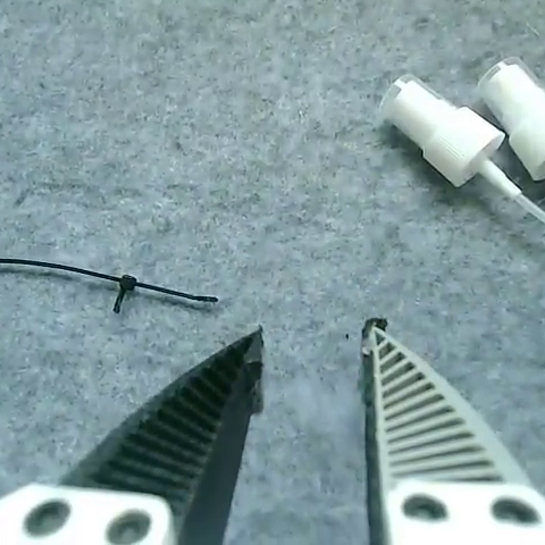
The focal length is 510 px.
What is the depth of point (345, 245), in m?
0.186
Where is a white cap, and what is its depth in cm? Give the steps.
Location: (455, 139)
Edge pixels: (392, 85), (483, 163)
Size in pixels = sqrt((483 - 392)^2 + (163 - 85)^2) = 120 px
Actual size ≈ 4.3 cm
Distance = focal length * actual size / size in pixels = 510 * 4.3 / 120 = 18.3 cm
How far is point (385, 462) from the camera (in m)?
0.089
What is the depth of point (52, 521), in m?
0.076
